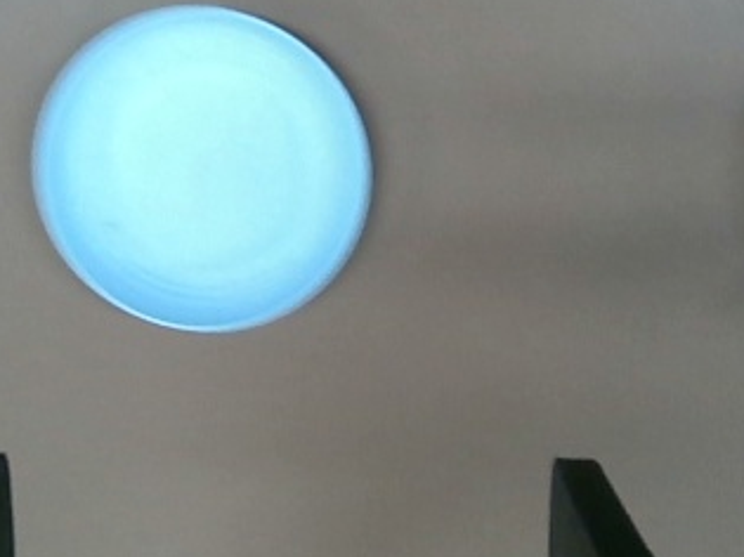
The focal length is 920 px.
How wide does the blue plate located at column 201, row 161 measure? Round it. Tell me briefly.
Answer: Edge to edge, the blue plate located at column 201, row 161 spans 20 cm.
